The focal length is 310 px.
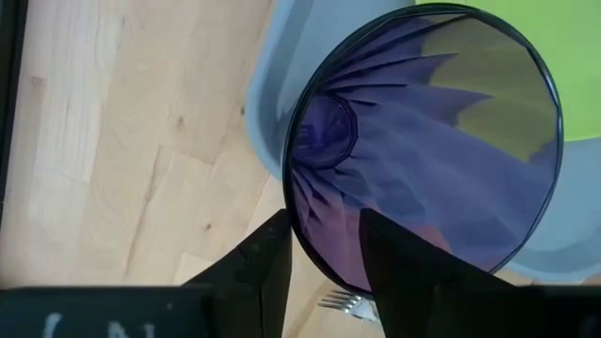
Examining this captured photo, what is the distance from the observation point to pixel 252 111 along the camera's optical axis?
231mm

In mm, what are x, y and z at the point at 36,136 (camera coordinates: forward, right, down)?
(258, -229, -30)

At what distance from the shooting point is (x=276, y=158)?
0.817ft

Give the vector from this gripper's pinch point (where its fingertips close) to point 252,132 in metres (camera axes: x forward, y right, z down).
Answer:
(0.128, -0.050, -0.050)

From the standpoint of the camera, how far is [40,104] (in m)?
0.248

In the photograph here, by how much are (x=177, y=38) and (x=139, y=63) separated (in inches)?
1.48

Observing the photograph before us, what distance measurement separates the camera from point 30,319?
35 millimetres

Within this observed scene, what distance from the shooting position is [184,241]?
0.292 metres

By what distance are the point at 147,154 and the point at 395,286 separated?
0.246m

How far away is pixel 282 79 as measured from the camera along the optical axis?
0.763ft

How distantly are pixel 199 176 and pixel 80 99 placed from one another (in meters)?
0.114

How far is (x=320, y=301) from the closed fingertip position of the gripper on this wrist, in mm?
237

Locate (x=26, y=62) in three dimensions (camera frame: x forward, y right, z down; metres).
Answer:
(0.237, -0.218, -0.087)

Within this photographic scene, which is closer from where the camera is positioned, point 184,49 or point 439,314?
point 439,314

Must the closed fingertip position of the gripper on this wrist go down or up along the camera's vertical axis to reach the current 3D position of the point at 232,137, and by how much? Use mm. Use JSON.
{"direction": "up", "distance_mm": 48}

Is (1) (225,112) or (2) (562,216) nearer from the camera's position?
(1) (225,112)

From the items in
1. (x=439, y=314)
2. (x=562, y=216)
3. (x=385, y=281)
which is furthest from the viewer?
(x=562, y=216)

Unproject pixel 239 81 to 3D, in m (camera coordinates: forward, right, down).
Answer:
(0.242, -0.050, -0.072)

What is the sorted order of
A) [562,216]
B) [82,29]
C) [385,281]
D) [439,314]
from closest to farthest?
[439,314], [385,281], [82,29], [562,216]

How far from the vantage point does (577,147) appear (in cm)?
26.0

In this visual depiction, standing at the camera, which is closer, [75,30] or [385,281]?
[385,281]

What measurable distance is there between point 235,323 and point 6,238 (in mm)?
375

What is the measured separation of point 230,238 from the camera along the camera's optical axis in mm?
290

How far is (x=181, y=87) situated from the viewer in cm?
24.4

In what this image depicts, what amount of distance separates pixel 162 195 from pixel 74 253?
11.6cm

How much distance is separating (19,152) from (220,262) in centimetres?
30.4

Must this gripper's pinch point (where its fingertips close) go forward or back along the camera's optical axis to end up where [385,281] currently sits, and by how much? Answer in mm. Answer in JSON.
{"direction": "back", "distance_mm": 22}
